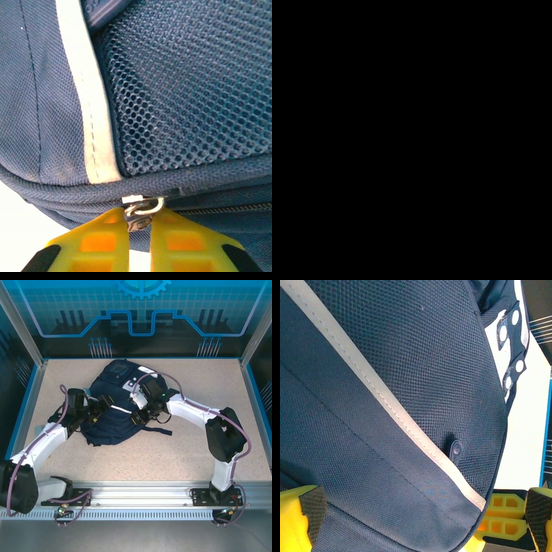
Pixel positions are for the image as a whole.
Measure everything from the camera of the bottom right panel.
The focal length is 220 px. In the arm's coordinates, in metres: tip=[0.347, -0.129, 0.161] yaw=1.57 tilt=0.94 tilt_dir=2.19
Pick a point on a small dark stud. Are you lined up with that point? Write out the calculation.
Small dark stud: pixel (456, 449)
Spot straight below the gripper: (373, 482)
Offset right in the image ≈ 0.056 m
Offset up in the image ≈ 0.014 m
Image right, in the arm's axes = (cos(yaw), sin(yaw)) = (cos(1.57), sin(1.57)) = (0.001, 1.000)
Image up, in the arm's axes = (-sin(yaw), cos(yaw)) = (-1.000, 0.001)
Move = offset right × image right + offset up × image up = 0.056 × (0.001, 1.000) + 0.014 × (-1.000, 0.001) = (-0.014, 0.056) m
Target = tip + move = (0.347, -0.129) + (-0.014, 0.056) = (0.333, -0.073) m
Distance to move = √((-0.014)² + 0.056²) = 0.058 m
Lined up (within 0.02 m)? 0.058 ≥ 0.02, so no
